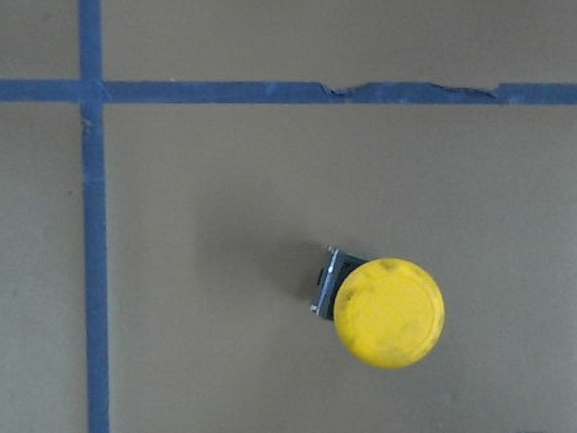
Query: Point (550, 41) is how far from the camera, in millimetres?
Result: approx. 288mm
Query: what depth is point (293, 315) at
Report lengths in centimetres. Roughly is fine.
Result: approx. 29cm
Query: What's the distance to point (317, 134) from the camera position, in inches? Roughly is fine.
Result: approx. 11in
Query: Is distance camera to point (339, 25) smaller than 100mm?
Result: no
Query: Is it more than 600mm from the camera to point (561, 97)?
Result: no
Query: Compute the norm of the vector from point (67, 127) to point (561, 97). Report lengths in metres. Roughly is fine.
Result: approx. 0.23m
